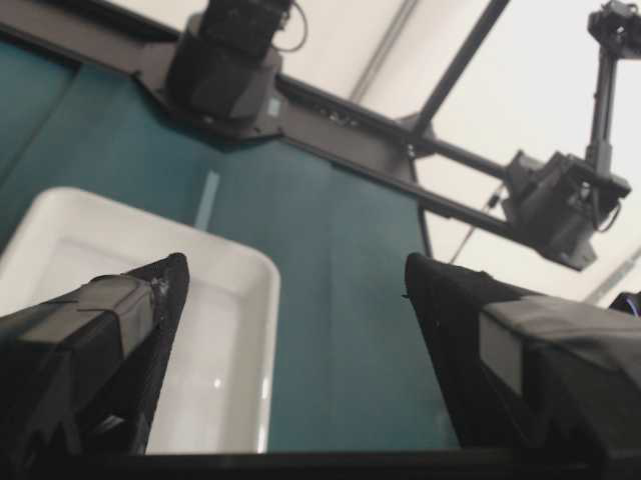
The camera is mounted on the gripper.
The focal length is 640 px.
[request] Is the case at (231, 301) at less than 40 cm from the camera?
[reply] no
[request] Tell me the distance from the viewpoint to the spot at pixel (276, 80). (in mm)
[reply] About 833 mm.
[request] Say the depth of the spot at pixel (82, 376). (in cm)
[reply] It's about 9 cm away.
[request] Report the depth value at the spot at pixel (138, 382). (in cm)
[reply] It's roughly 13 cm from the lens.
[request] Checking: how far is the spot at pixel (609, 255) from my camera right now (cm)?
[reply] It's 163 cm away.
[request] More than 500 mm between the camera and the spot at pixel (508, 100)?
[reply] yes
